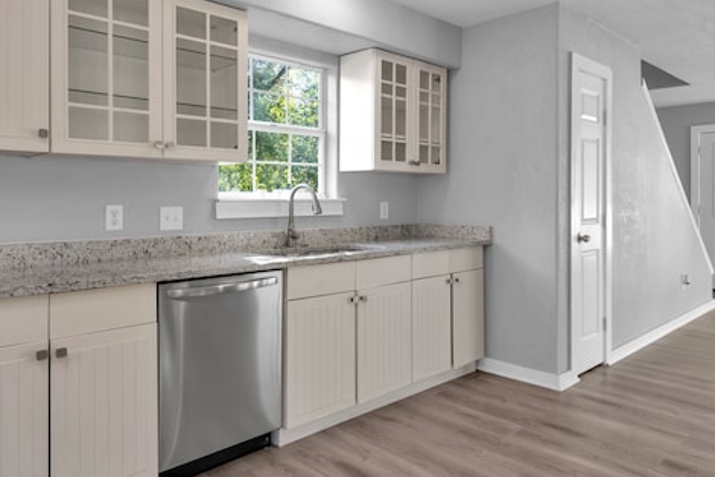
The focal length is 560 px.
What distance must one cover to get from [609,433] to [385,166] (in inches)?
77.2

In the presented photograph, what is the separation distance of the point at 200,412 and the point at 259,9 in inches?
76.6

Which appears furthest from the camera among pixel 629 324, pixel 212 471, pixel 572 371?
pixel 629 324

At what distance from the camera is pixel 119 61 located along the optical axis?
233cm

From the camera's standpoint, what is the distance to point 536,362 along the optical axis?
143 inches

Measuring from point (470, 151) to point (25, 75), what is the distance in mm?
2770

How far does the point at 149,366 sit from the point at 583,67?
3.16 meters

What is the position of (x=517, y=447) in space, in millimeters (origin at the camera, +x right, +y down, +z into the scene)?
(772, 1005, 2725)

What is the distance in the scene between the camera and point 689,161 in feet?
23.5

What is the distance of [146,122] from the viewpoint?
95.3 inches

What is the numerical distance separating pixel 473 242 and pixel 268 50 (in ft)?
5.91

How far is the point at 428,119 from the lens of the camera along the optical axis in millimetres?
3911

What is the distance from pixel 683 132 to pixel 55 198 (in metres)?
7.43

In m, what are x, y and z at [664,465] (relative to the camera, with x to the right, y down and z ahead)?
(1.37, 1.01, 2.54)

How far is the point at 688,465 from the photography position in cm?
254

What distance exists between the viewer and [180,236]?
2.85 meters

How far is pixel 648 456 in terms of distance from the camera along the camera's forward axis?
8.62 ft

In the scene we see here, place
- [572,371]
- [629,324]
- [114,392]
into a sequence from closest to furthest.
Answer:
[114,392] → [572,371] → [629,324]

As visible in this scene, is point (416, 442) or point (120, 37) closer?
point (120, 37)

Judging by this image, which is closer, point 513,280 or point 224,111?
point 224,111

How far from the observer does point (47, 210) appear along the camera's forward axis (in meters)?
2.41

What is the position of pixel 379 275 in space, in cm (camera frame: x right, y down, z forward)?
(12, 21, 312)

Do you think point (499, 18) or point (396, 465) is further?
point (499, 18)
